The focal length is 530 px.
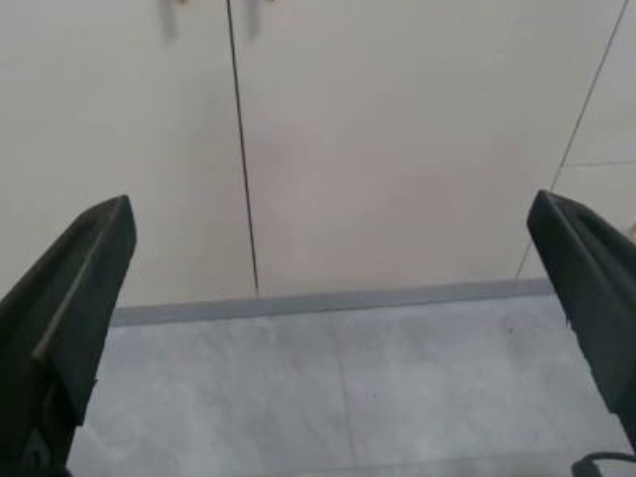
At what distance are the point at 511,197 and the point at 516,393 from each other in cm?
32.9

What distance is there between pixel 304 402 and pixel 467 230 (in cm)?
36.8

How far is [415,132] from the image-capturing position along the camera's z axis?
2.136 ft

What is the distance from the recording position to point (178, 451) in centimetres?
78.7

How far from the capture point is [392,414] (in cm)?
83.4

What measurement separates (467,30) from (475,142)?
0.152 metres

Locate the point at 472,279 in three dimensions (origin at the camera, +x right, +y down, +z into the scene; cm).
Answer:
(25.0, 6.5, 86.9)

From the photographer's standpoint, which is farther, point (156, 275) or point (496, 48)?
point (156, 275)

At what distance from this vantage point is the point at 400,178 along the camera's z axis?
70.0cm

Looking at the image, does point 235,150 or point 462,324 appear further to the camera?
point 462,324

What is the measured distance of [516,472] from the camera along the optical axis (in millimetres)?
779

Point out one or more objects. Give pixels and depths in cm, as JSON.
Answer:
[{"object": "cabinets", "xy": [396, 100], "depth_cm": 61.6}]

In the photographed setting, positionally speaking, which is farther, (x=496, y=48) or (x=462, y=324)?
(x=462, y=324)

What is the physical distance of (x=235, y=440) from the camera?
0.801 metres

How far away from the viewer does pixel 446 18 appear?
1.815ft

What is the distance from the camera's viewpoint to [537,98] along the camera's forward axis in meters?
0.638

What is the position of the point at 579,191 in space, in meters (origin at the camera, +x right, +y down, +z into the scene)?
(0.369, -0.067, 0.757)

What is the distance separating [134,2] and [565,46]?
462 mm
